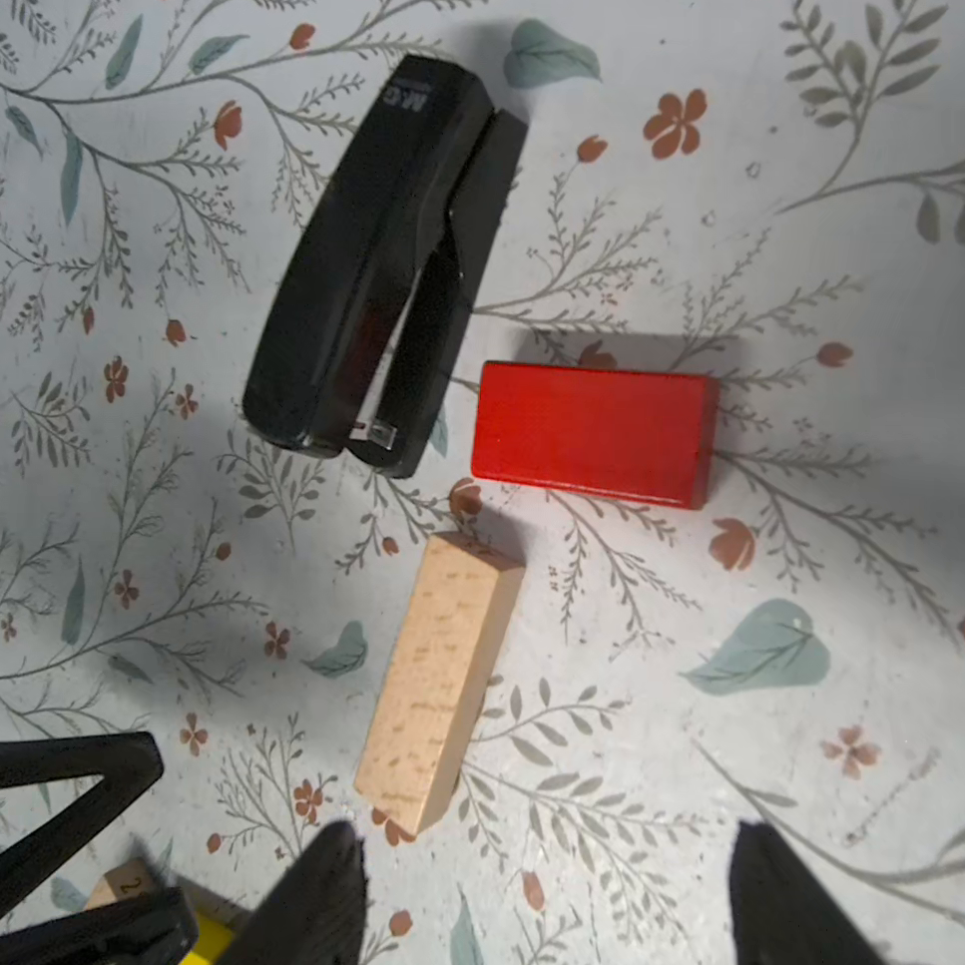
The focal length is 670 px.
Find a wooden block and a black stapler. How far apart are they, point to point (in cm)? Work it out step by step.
Wooden block: pixel (459, 598), depth ≈ 18.0 cm
Black stapler: pixel (393, 248), depth ≈ 16.3 cm
Gap in the image plane ≈ 8.3 cm
Depth gap = 18.0 - 16.3 = 1.7 cm
Total distance = √(gap in the image plane² + depth gap²) = √(8.3² + 1.7²) = 8.5 cm
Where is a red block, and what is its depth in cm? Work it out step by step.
Pixel: (586, 431)
Opposite edges: (477, 415), (712, 444)
Apparent span = √((712 - 477)² + (444 - 415)²) = 237 px
Physical span ≈ 6.1 cm
Distance = focal length · physical span / apparent span = 670 · 6.1 / 237 = 17.2 cm
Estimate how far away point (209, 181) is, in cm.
25.0
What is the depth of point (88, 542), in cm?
27.7
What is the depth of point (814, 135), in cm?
15.8
